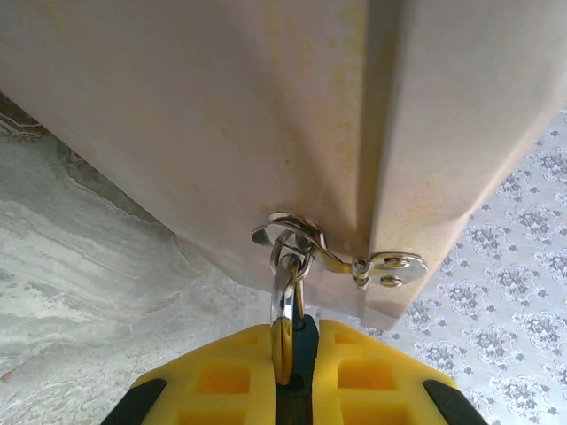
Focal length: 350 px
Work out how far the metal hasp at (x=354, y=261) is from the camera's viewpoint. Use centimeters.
8.3 centimeters
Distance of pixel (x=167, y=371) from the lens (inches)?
2.6 inches
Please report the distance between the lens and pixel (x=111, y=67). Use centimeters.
6.2 centimeters
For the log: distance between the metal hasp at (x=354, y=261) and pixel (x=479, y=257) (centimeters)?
65.3 centimeters
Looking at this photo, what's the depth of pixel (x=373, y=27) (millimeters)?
39 millimeters
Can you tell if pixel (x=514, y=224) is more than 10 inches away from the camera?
yes
